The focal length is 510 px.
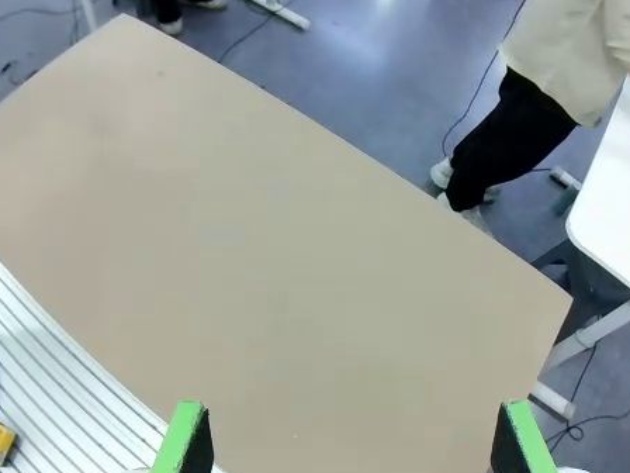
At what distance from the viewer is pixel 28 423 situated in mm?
788

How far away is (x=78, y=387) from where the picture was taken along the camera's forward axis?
831mm

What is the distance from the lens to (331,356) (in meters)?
0.768

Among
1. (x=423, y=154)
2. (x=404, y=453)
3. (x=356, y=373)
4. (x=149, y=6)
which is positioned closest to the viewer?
(x=404, y=453)

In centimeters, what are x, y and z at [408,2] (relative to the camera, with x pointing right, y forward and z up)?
(52.9, 273.9, 137.8)

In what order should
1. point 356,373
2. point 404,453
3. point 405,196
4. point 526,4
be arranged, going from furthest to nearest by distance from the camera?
point 526,4 > point 405,196 > point 356,373 > point 404,453

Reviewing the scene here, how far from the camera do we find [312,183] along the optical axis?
92.2 centimetres

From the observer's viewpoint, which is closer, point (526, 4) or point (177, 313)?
point (177, 313)

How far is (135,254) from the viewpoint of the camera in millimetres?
819

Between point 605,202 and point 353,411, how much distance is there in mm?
726

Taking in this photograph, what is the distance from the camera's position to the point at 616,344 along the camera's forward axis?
5.846 ft

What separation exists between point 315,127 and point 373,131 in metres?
1.243

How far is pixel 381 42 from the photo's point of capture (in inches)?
98.73

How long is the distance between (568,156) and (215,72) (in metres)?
1.900

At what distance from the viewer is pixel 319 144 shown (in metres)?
0.970

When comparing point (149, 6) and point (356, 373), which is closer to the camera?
point (356, 373)

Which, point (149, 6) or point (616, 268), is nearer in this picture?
point (616, 268)

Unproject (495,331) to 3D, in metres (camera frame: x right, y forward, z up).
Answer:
(0.306, 0.814, -0.158)

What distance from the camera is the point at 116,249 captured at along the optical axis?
0.821 m

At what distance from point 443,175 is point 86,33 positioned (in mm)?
1974

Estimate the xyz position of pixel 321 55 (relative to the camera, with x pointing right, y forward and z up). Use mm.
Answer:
(25, 2404, 889)

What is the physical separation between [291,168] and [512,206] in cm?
145.2

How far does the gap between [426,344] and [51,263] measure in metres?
0.646
